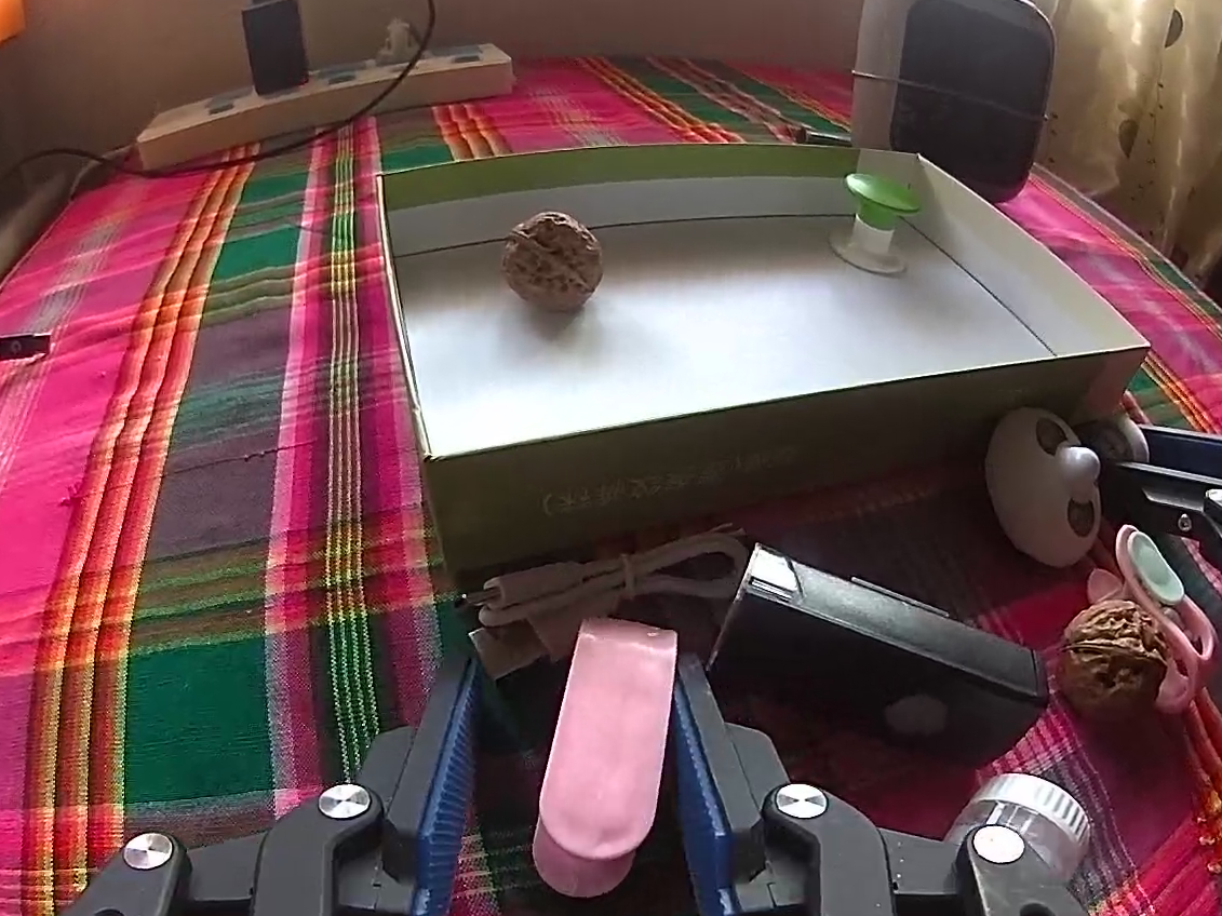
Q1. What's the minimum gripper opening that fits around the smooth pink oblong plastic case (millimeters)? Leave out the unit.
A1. 18

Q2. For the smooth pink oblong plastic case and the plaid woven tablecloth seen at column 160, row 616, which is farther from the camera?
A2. plaid woven tablecloth

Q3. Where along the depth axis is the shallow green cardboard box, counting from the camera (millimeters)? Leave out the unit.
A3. 136

